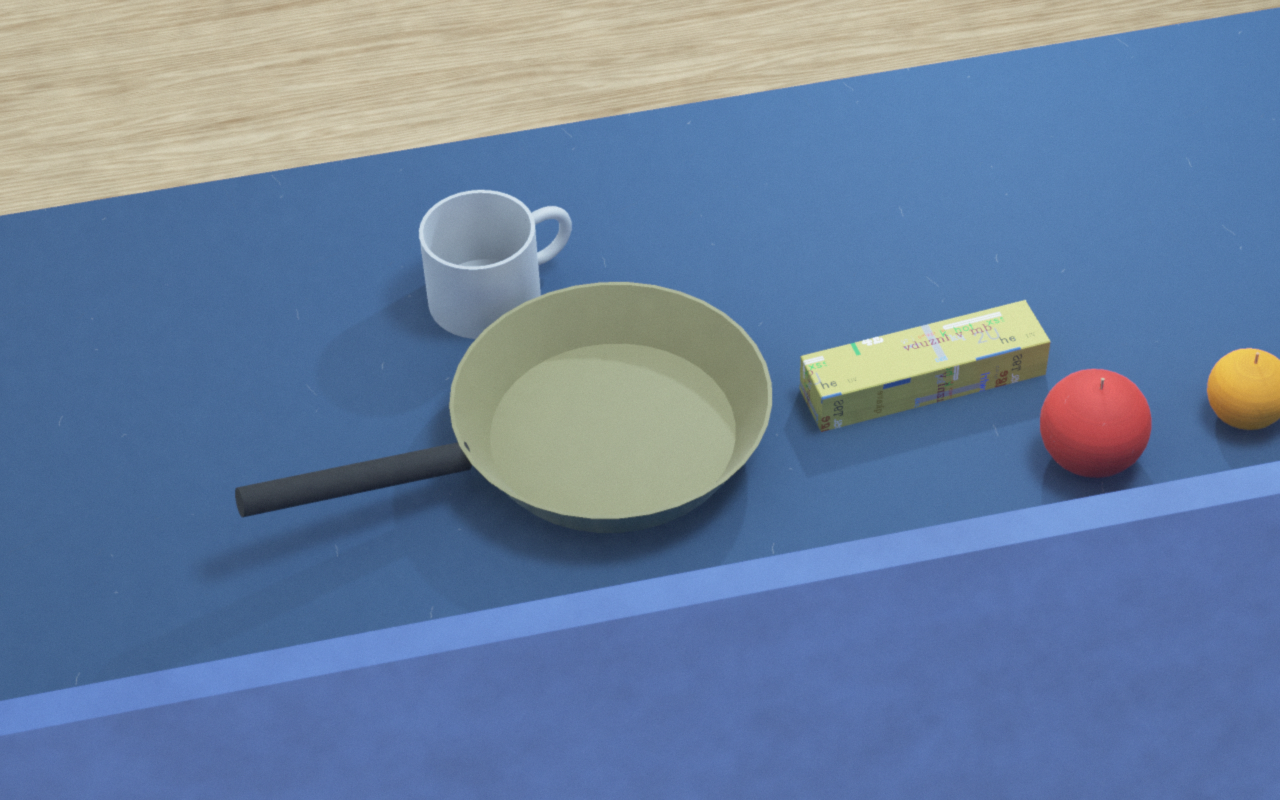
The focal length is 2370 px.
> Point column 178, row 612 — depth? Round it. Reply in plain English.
The camera is separated from point column 178, row 612 by 1.7 metres.
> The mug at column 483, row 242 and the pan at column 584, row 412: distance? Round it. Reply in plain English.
The distance separating the mug at column 483, row 242 and the pan at column 584, row 412 is roughly 0.2 metres.
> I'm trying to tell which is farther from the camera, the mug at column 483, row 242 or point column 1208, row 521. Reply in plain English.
In terms of distance to the camera, between the mug at column 483, row 242 and point column 1208, row 521 the larger belongs to the mug at column 483, row 242.
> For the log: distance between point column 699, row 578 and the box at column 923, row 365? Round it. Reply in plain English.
In the real scene, point column 699, row 578 and the box at column 923, row 365 are separated by 0.7 metres, point to point.
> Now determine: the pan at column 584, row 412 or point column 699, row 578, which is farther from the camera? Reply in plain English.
Comparing the pan at column 584, row 412 with point column 699, row 578, the object at greater depth is the pan at column 584, row 412.
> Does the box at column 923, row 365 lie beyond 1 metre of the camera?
yes
